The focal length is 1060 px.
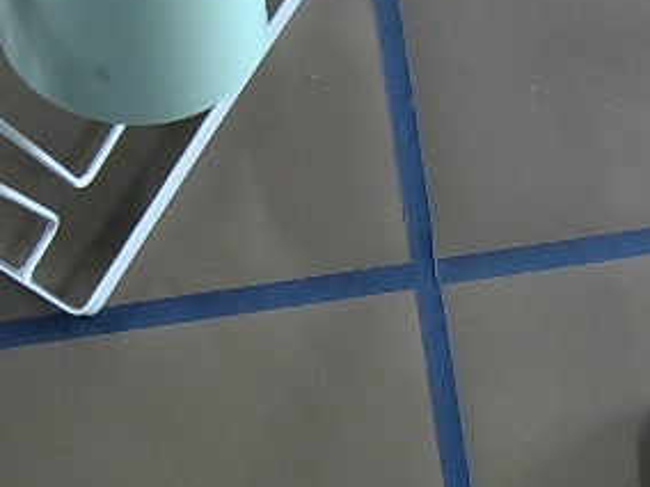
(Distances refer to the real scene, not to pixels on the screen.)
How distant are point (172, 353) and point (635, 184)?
0.181m

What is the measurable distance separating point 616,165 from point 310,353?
13.3 centimetres

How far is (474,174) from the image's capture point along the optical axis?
0.393 m

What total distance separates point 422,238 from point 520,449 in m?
0.085

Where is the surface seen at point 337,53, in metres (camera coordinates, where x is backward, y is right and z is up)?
(-0.401, 0.005, 0.069)

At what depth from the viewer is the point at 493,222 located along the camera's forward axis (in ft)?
1.280

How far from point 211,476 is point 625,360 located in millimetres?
157

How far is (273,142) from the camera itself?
15.69 inches

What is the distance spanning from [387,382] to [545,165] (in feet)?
0.326

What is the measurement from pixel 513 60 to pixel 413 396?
130mm

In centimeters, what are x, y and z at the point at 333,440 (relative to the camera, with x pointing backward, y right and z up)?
(-38.5, 0.3, -7.2)

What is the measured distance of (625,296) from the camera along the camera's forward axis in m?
0.384

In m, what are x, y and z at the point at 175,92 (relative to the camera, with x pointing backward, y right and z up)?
(-0.298, -0.040, 0.040)

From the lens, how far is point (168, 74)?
0.960 ft

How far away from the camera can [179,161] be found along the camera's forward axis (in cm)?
39.7

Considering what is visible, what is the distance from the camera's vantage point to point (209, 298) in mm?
394

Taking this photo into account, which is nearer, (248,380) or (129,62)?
(129,62)

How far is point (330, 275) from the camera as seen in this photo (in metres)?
0.392

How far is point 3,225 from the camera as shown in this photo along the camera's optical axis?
400 mm

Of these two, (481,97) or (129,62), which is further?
(481,97)

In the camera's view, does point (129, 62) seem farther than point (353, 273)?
No
